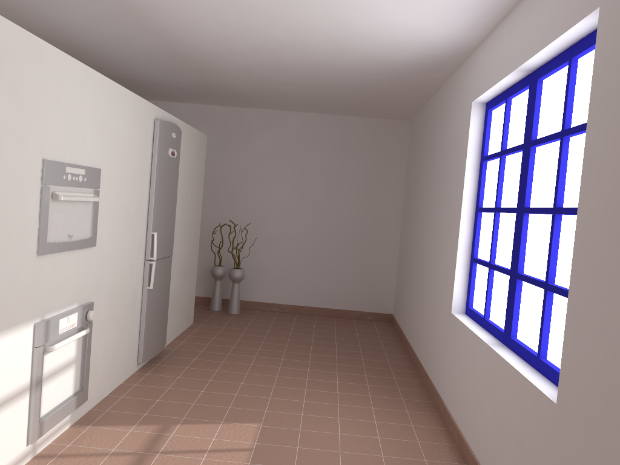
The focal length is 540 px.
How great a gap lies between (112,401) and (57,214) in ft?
4.59

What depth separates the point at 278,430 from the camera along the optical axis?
127 inches

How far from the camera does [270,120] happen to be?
6.64 m

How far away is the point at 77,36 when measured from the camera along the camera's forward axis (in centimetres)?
410

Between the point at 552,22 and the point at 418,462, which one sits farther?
the point at 418,462

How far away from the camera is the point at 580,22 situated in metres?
2.06

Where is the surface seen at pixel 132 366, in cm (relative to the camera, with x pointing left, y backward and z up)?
(131, -398, -99)

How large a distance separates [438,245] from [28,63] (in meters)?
3.12

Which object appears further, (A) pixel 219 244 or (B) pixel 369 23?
(A) pixel 219 244

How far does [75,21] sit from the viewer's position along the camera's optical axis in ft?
12.3

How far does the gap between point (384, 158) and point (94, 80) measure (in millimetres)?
4210

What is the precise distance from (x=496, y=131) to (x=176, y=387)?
2.83 meters

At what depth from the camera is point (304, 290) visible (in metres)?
6.73

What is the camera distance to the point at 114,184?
3.35m

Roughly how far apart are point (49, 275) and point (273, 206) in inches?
163

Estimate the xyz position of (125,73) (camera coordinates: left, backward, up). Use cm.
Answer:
(181, -528, 156)

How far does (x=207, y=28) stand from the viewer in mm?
3643

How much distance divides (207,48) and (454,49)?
1852 mm

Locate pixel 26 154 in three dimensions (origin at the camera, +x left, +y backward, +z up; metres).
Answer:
(1.25, -2.38, 0.35)

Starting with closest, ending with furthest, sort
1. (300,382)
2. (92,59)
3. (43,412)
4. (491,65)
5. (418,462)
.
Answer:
(43,412), (418,462), (491,65), (300,382), (92,59)

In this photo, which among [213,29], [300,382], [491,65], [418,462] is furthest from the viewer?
[300,382]

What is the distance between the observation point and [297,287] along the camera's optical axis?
22.1 feet
